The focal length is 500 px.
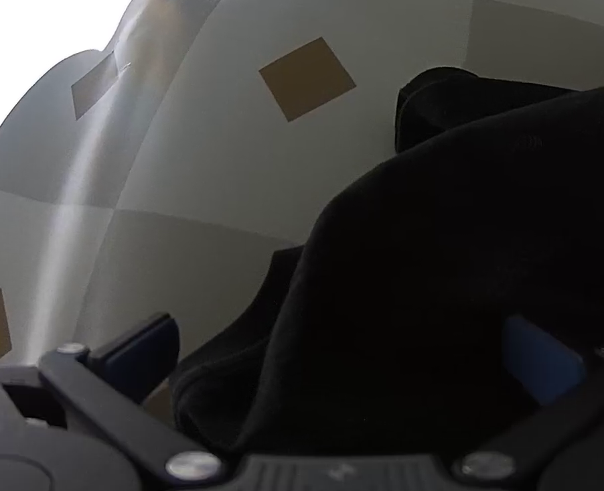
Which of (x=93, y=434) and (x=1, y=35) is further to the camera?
(x=1, y=35)

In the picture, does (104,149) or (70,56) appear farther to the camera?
(70,56)

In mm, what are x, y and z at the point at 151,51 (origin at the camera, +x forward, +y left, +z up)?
(311, 105, 129)

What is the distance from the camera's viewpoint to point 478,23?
0.27 m

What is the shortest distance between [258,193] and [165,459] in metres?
0.18

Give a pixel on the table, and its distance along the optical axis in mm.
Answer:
(209, 169), 250 mm

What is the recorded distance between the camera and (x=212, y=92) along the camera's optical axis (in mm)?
272

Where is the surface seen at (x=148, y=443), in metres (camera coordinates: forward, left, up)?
(0.069, 0.023, -0.030)

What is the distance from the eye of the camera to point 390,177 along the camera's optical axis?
169 mm

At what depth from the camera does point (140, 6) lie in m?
0.35

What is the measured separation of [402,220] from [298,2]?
0.20m

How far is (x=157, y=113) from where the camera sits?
0.913ft

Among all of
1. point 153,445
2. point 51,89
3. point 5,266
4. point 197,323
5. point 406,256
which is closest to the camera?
point 153,445

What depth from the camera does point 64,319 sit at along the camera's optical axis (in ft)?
0.80

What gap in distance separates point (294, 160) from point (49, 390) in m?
0.18

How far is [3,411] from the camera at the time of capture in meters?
0.07

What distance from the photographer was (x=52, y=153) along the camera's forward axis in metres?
0.31

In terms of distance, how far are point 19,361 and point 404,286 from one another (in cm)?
22.2
